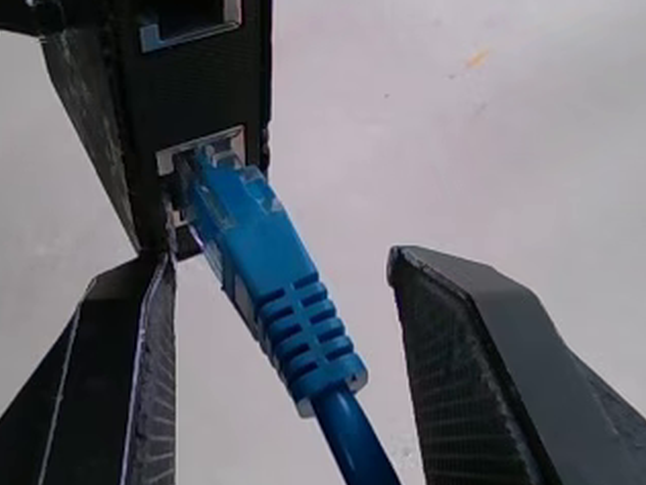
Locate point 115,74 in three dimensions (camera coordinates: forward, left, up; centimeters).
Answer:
(8.6, 2.3, 1.8)

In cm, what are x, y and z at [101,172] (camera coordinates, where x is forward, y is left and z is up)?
(11.6, 3.3, 1.0)

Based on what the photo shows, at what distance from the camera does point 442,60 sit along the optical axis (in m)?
0.28

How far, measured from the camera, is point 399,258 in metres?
0.09

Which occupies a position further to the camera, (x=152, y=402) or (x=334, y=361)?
(x=334, y=361)

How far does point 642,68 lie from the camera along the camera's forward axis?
0.829 feet

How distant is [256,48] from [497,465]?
53mm

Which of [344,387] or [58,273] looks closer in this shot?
[344,387]

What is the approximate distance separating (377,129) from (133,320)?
202 mm

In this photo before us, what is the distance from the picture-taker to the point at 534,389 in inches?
2.70

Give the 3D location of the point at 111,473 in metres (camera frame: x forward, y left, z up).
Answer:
(0.060, 0.016, -0.018)

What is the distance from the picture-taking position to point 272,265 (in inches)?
3.88

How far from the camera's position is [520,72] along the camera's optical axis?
0.876ft

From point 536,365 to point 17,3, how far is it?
6.9 cm

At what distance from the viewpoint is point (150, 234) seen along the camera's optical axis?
0.351ft

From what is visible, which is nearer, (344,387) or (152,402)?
(152,402)

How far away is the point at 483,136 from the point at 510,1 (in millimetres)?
56

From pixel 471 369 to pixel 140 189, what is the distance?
0.159ft

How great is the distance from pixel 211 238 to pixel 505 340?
42mm

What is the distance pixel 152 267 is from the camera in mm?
98

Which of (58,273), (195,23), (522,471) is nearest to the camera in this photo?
(522,471)

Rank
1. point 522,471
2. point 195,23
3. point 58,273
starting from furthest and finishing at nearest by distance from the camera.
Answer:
point 58,273
point 195,23
point 522,471

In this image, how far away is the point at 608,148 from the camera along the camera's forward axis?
24.3 cm
